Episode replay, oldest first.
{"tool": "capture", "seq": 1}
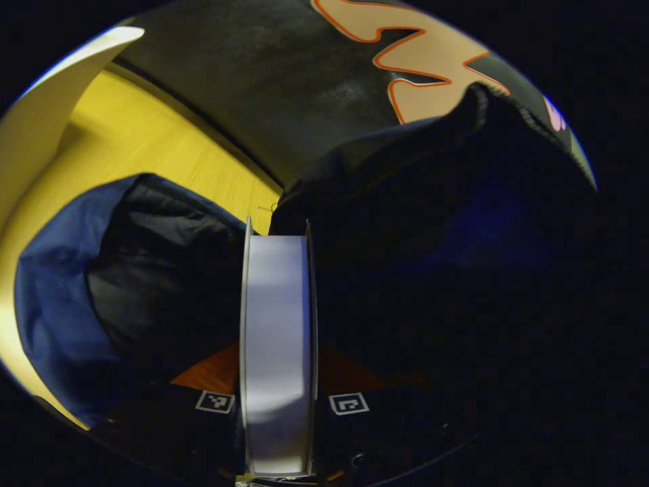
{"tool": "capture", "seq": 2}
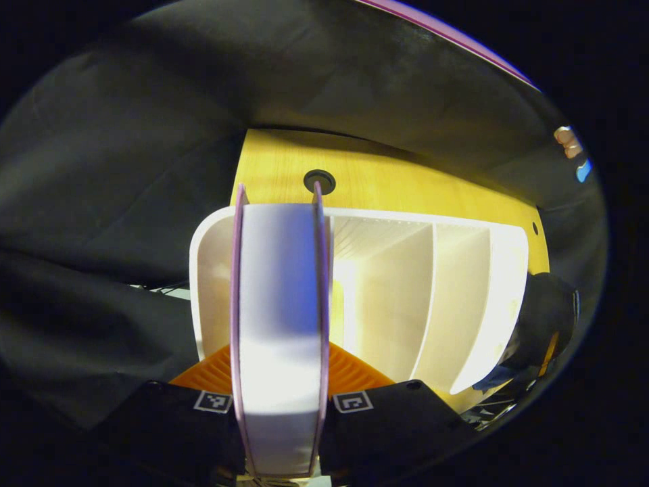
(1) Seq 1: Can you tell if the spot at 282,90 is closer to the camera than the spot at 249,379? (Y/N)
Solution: N
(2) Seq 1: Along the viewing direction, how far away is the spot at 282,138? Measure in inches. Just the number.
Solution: 13.8
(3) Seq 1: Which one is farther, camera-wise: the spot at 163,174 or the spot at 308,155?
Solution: spot at 308,155
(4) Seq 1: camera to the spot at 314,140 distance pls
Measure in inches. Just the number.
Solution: 14.1
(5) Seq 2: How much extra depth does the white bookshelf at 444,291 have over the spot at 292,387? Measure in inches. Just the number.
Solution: 6.3
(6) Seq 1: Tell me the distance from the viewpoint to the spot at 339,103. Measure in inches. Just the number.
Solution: 11.0
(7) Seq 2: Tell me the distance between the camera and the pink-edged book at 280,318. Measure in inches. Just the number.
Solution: 3.3
